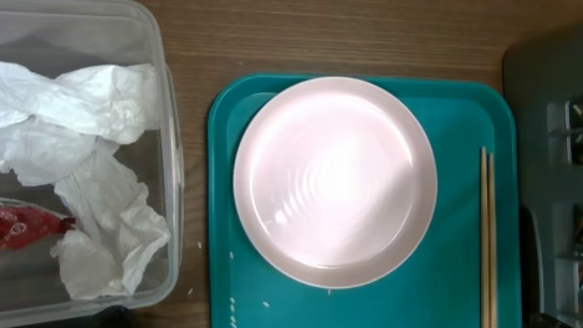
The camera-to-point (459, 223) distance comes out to 39.4 centimetres.
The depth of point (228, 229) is 35.7 centimetres.
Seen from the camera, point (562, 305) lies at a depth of 34.6 centimetres.
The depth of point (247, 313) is 35.4 centimetres.
